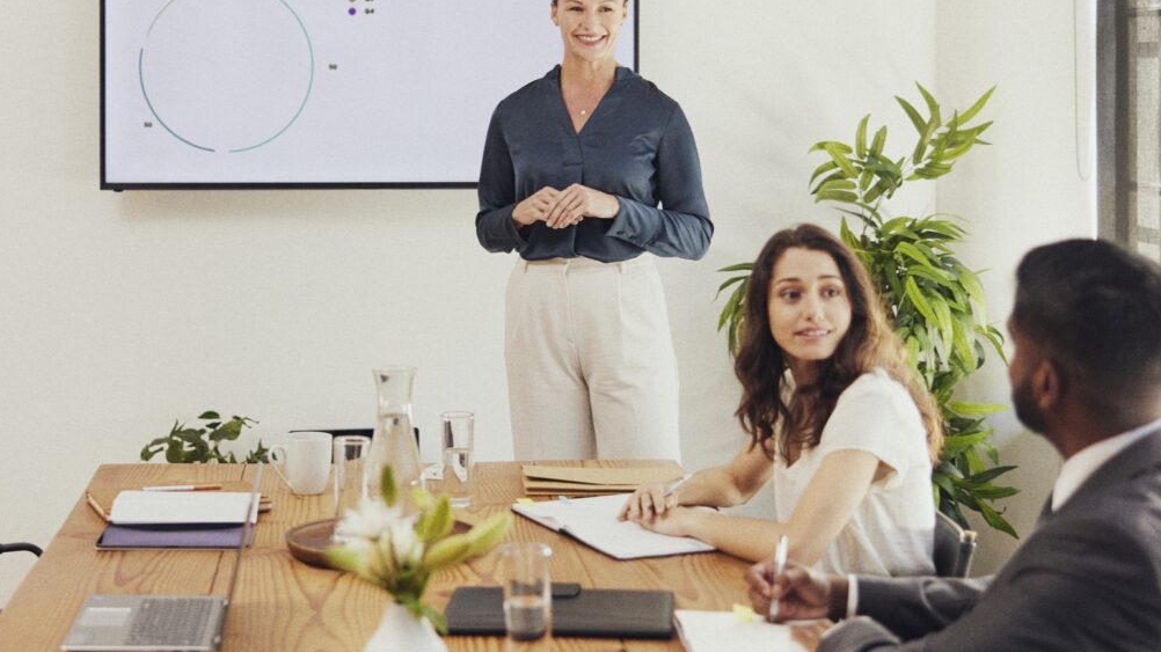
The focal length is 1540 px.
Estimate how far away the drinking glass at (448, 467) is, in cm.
271.5
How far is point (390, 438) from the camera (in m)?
2.357
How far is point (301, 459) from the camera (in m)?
2.809
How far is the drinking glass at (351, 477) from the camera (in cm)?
246.9
